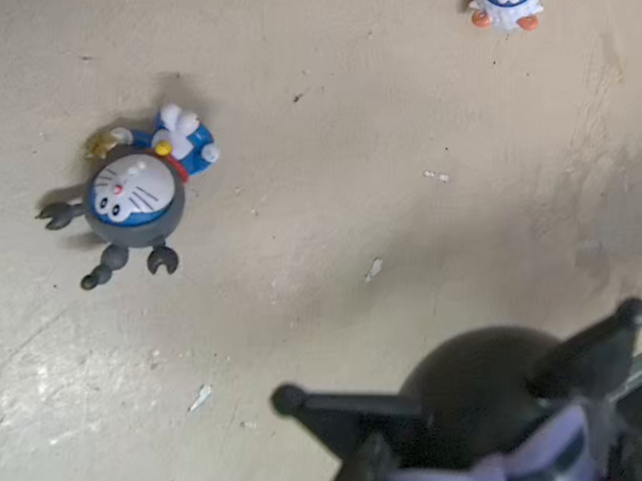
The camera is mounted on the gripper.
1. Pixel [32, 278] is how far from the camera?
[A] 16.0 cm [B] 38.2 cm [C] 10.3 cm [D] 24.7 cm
[D]
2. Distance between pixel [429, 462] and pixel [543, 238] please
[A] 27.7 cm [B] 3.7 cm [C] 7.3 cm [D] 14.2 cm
[A]
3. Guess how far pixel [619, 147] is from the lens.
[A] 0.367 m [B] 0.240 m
[A]
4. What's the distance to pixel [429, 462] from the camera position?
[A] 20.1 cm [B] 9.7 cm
[B]
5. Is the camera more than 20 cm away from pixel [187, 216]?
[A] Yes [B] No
[A]
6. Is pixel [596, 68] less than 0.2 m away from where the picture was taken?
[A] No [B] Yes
[A]
